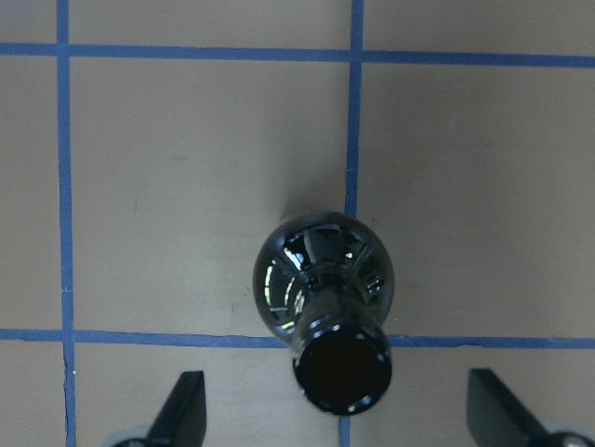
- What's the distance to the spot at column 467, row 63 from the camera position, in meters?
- It's 0.354m away.
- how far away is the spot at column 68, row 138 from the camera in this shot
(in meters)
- I'd say 0.356m.
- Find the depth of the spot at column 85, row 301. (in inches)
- The spot at column 85, row 301 sits about 14.5in away.
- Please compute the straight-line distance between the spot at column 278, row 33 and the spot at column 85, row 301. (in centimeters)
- Around 27.8cm, point to point.
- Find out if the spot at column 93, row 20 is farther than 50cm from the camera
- No.
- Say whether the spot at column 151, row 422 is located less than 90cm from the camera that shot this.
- Yes.
